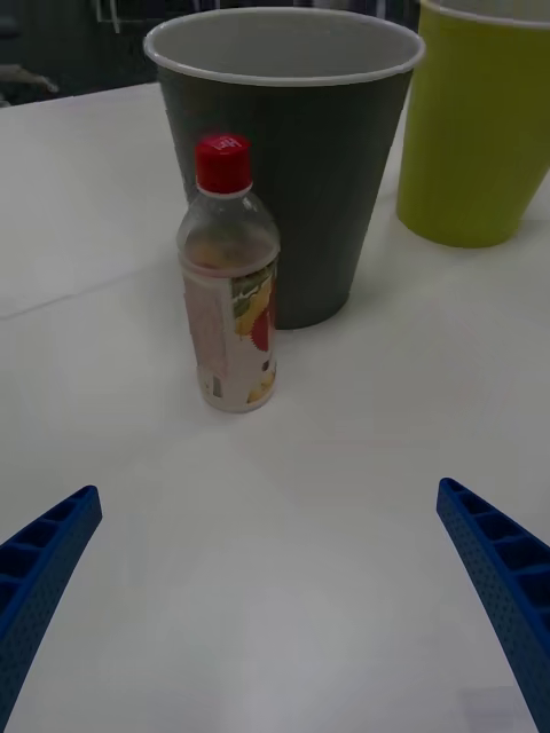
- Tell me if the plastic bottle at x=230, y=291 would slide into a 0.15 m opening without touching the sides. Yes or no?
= Yes.
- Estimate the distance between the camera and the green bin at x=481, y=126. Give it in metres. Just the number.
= 0.444
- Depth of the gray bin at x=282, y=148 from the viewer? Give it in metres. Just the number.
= 0.302
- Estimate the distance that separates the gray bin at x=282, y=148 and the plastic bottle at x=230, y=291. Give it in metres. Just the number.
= 0.105
